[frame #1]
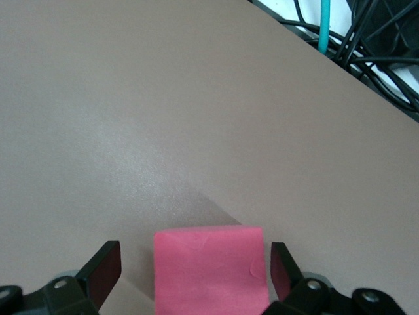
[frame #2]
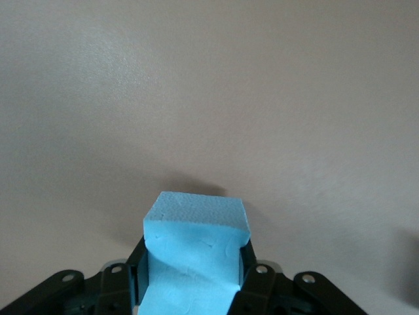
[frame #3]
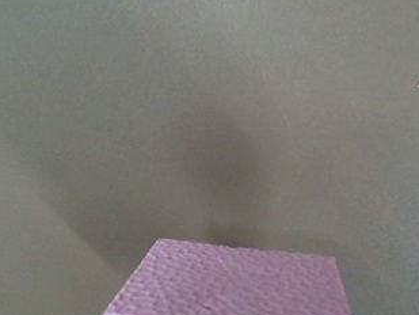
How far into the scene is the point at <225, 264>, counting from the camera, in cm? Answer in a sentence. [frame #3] I'd say 16.1 cm.
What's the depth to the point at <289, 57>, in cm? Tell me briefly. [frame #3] 21.8 cm, roughly.
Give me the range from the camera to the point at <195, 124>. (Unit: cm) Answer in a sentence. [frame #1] The depth is 21.6 cm.
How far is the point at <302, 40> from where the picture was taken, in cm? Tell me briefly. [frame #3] Close to 21.5 cm.
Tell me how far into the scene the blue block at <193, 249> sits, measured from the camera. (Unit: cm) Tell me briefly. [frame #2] Estimated at 14.0 cm.
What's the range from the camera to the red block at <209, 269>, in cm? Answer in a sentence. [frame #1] It's 13.4 cm away.
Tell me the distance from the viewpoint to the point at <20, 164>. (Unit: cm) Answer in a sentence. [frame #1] I'd say 19.8 cm.
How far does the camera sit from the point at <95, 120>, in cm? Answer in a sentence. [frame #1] The depth is 21.1 cm.
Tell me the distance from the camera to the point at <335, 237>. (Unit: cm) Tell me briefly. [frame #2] About 21.6 cm from the camera.
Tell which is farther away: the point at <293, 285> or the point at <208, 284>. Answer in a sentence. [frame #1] The point at <208, 284> is more distant.
